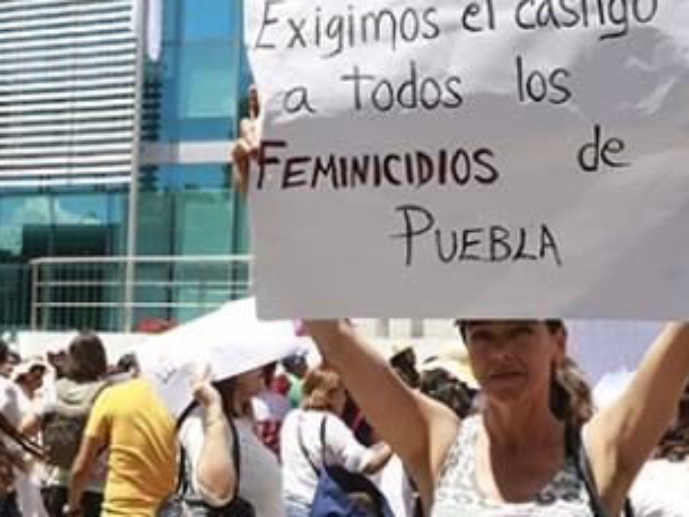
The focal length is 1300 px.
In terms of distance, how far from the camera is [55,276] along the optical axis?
2471cm

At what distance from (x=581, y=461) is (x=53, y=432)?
6.70 metres

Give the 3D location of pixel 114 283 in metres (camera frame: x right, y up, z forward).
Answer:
(-4.25, -0.46, 23.79)

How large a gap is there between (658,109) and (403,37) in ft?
1.71

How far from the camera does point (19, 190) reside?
27.4 meters

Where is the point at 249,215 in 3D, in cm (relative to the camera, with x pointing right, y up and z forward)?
(-20, 9, 268)

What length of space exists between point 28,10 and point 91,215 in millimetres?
4748

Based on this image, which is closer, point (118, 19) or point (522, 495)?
point (522, 495)

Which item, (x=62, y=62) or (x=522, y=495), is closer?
(x=522, y=495)

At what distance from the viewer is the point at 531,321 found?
2.59m

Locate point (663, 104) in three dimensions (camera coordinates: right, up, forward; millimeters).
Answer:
(587, 285, 2453)

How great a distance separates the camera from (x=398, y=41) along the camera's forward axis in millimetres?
2634

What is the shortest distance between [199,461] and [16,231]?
2279cm

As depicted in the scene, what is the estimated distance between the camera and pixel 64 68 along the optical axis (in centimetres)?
2721

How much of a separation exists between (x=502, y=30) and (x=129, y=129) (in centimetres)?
2464

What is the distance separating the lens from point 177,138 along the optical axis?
86.8 ft

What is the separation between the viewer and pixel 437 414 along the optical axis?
2759mm

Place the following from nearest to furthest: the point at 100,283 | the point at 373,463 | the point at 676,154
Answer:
the point at 676,154 → the point at 373,463 → the point at 100,283

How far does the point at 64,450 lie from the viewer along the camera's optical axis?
8.68m

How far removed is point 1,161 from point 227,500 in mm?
23369

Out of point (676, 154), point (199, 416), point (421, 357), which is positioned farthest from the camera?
point (421, 357)

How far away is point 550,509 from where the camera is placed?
2.45 metres

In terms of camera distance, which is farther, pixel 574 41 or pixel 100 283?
pixel 100 283
